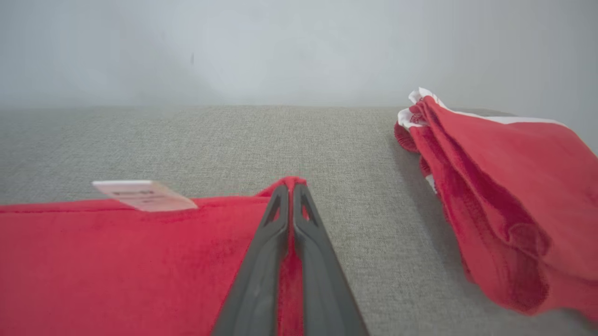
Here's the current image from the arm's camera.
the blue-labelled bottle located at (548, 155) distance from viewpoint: No blue-labelled bottle visible.
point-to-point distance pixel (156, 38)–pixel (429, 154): 15.8 inches.
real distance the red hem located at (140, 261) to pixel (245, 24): 13.0 inches.
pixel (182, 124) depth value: 9.2 inches.
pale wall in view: Yes.
